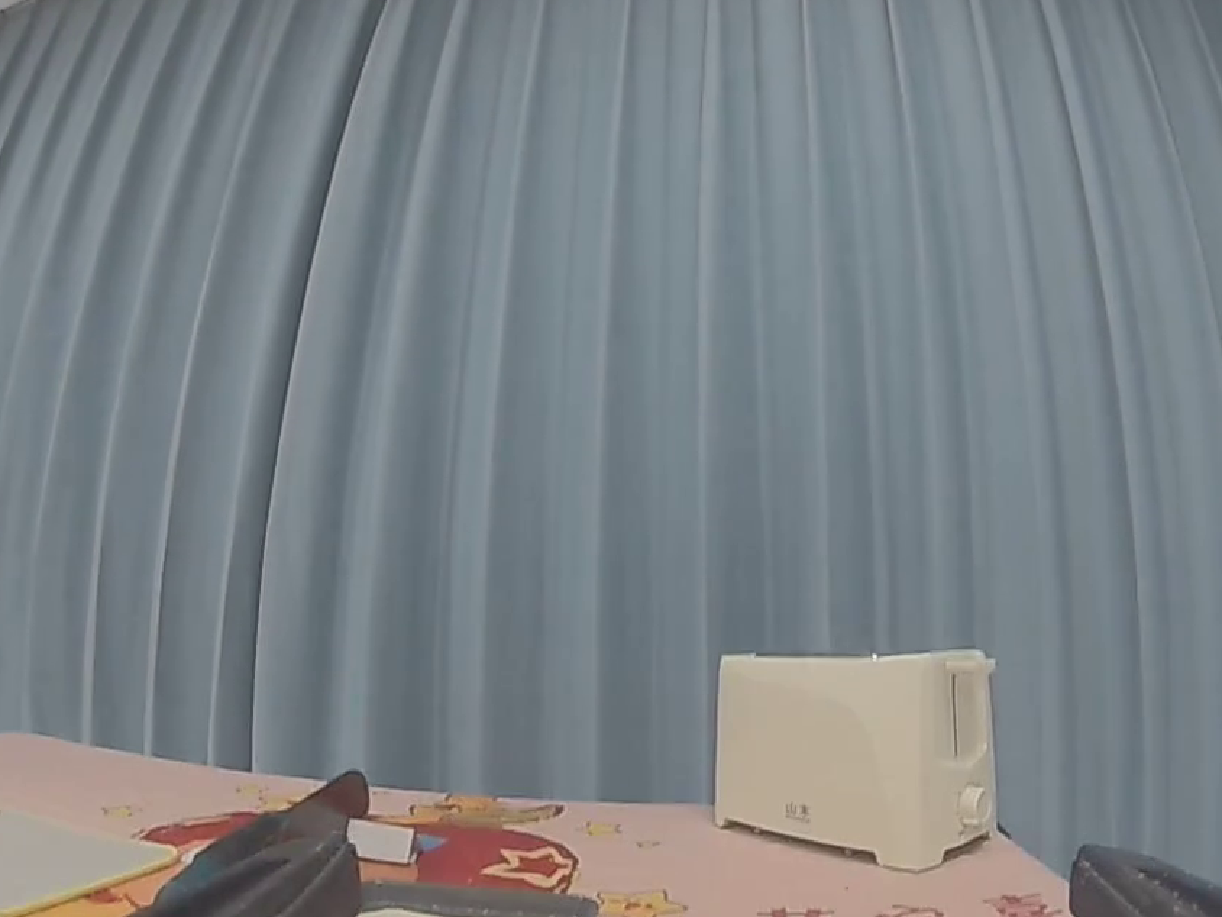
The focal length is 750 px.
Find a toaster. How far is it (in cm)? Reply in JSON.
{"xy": [854, 758], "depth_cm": 54.3}
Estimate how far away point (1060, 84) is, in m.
1.370
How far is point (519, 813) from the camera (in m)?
0.667
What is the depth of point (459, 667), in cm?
122.3
